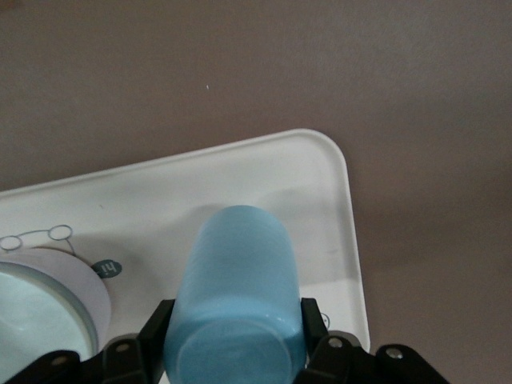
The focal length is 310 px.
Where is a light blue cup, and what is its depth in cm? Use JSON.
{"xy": [235, 330], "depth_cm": 11.3}
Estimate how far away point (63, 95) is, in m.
0.217
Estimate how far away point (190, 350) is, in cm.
11.3
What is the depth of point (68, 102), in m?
0.218
